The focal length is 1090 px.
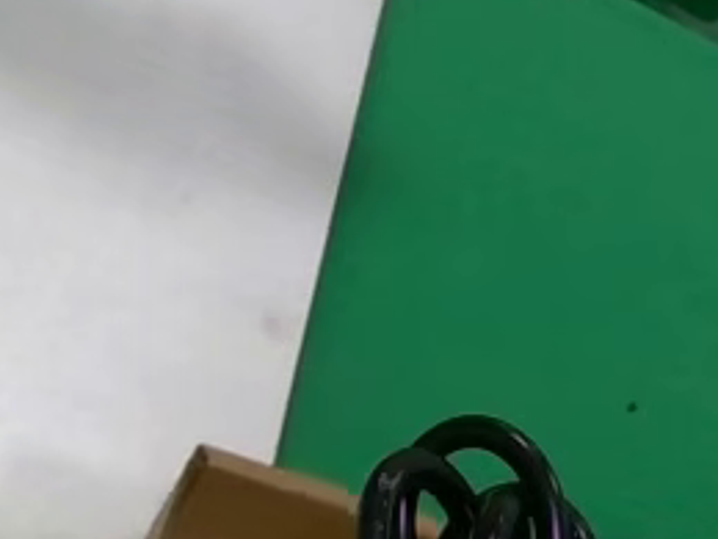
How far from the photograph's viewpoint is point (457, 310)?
1.415ft

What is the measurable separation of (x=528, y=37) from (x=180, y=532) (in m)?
0.361

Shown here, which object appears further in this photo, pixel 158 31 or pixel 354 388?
pixel 158 31

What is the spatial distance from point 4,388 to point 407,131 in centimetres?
22.5

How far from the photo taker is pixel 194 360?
0.366 metres

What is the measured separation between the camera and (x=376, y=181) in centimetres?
46.0

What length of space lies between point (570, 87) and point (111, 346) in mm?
303

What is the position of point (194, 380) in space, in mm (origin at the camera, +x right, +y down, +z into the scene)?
(-54, 37, 361)

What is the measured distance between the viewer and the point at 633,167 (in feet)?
1.778

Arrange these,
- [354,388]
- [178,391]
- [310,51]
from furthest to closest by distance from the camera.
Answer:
1. [310,51]
2. [354,388]
3. [178,391]

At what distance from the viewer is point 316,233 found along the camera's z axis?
0.427 meters

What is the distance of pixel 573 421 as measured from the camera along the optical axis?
418mm

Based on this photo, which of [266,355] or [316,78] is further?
[316,78]

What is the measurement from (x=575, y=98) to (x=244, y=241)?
229 mm

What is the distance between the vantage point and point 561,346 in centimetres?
44.3

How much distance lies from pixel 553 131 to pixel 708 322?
0.395ft

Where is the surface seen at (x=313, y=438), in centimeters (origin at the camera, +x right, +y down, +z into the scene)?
(-1.5, 5.7, 36.6)

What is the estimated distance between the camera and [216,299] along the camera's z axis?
38.6 centimetres

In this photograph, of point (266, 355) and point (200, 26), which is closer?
point (266, 355)

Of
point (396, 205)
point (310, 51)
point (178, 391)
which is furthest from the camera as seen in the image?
point (310, 51)

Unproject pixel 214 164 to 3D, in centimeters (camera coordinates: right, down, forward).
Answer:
(-5.5, -4.0, 42.7)

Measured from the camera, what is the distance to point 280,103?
46.6cm

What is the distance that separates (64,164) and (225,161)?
6.2 cm
